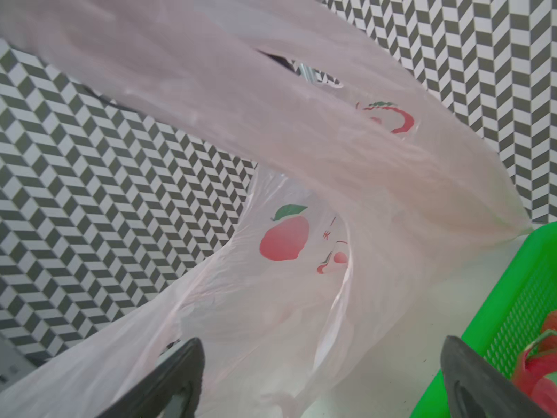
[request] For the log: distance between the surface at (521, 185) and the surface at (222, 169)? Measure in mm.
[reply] 688
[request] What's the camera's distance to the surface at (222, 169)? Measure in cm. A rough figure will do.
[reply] 68
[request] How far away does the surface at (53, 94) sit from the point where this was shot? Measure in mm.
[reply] 535
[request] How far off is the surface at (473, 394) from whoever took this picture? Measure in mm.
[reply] 63
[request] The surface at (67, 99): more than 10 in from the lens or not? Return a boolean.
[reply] True
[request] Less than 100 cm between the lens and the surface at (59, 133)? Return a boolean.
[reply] True
